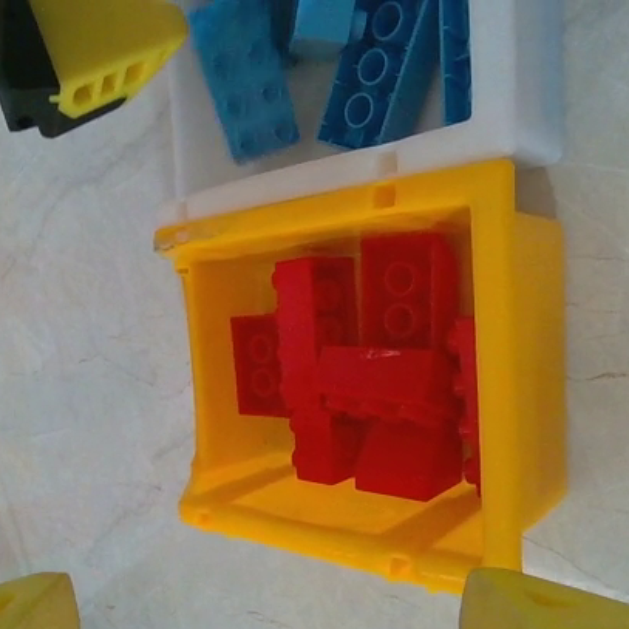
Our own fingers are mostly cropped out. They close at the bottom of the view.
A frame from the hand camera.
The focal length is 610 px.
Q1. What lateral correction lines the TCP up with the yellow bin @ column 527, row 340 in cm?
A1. right by 7.7 cm

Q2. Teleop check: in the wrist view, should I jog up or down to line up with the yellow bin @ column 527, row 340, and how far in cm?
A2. up by 0.3 cm

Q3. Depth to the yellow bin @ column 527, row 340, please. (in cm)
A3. 17.6 cm

